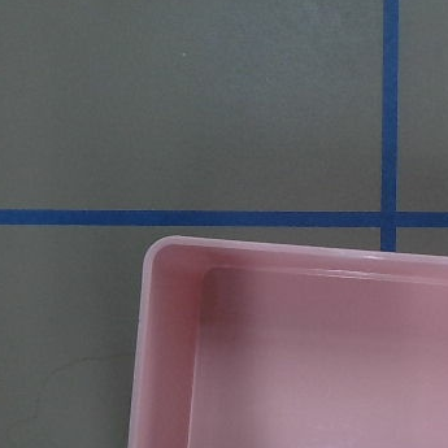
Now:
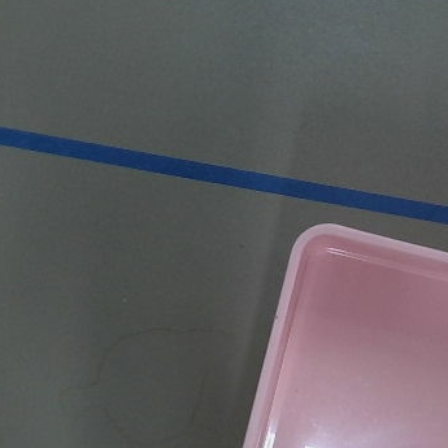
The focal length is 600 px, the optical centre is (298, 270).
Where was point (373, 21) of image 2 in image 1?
[226, 67]
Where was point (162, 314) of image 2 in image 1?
[87, 345]
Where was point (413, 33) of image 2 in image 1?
[261, 71]
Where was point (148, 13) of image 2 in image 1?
[38, 94]
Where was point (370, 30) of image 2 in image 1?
[225, 75]
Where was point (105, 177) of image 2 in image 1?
[22, 235]
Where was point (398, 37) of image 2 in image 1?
[249, 76]
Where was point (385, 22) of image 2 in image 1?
[236, 66]
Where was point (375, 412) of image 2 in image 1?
[285, 401]
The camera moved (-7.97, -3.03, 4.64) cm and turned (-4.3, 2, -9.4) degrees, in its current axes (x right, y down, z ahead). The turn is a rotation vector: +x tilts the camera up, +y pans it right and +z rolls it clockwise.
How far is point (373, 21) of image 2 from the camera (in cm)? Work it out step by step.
Match in image 1: (226, 67)
Lens distortion: small
With the camera's turn undone = (226, 67) rotated by (4.3, -2, 9.4) degrees = (241, 3)
Shift in x = 241 − 373 = -132 px
Pixels from centre = 241 − 298 = -57 px
Depth = (focal length × move right − pixels from centre × move ahead) ÷ shift = (600 × (-7.97) − (-57) × 4.64) ÷ (-132) = (-4782 − (-264.48)) ÷ (-132) = -4517.52 ÷ (-132) = 34.2 cm
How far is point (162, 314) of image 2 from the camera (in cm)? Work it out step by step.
Match in image 1: (87, 345)
Lens distortion: small
With the camera's turn undone = (87, 345) rotated by (4.3, -2, 9.4) degrees = (58, 263)
Shift in x = 58 − 162 = -104 px
Pixels from centre = 58 − 298 = -240 px
Depth = (focal length × move right − pixels from centre × move ahead) ÷ shift = (600 × (-7.97) − (-240) × 4.64) ÷ (-104) = (-4782 − (-1113.6)) ÷ (-104) = -3668.4 ÷ (-104) = 35.3 cm
